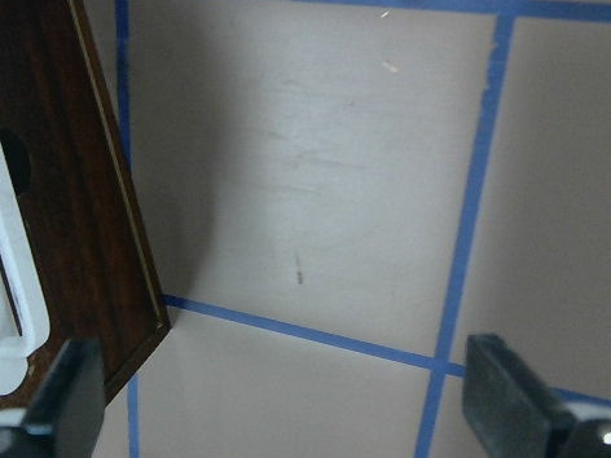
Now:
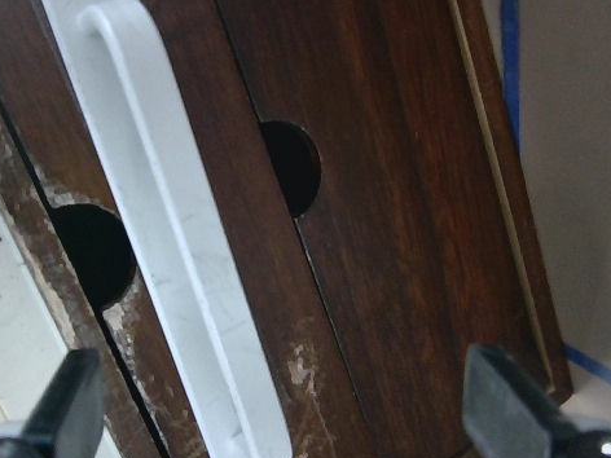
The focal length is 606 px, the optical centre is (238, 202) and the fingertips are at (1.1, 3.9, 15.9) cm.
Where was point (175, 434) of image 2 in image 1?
out of view
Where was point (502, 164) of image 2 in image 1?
[123, 178]
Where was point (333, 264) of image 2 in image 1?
[41, 230]
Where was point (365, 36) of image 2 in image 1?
[50, 87]
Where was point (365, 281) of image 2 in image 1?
[60, 244]
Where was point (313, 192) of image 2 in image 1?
[27, 181]
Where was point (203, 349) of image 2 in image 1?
out of view
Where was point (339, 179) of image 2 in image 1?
[41, 174]
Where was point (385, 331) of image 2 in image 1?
[72, 279]
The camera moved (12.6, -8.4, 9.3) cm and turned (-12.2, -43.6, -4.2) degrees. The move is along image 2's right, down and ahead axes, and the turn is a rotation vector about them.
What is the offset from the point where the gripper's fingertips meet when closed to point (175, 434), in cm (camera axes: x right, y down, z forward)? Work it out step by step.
In image 1: out of view, so can't triangulate
Estimated depth ≈ 22.0 cm
Right of the camera = (x − centre x) × depth / focal length = (175 − 238) × 22.0 / 606 = -2.3 cm
Down from the camera = (y − centre y) × depth / focal length = (434 − 202) × 22.0 / 606 = 8.4 cm
From the fingertips = (right, down, depth) − fingertips = (-2.3, 8.4, 22.0) − (1.1, 3.9, 15.9) = (-3.4, 4.5, 6.1) cm
Between the fingers? no
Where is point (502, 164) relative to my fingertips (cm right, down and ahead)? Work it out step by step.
In image 1: (123, 178)
Lens distortion: small
With the camera's turn undone = (123, 178) rotated by (12.2, 43.6, 4.2) degrees = (645, 32)
Disparity in x = 645 − 502 = 143 px
Pixels from centre = 645 − 238 = 407 px
Depth = (focal length × move right − pixels from centre × move ahead) / disparity = (606 × 12.6 − 407 × 9.3) / 143 = (7635.6 − 3785.1) / 143 = 3850.5 / 143 = 26.9 cm
Right of the camera = (x − centre x) × depth / focal length = (502 − 238) × 26.9 / 606 = 11.7 cm
Down from the camera = (y − centre y) × depth / focal length = (164 − 202) × 26.9 / 606 = -1.7 cm
From the fingertips = (right, down, depth) − fingertips = (11.7, -1.7, 26.9) − (1.1, 3.9, 15.9) = (10.6, -5.6, 11.0) cm
Between the fingers? no
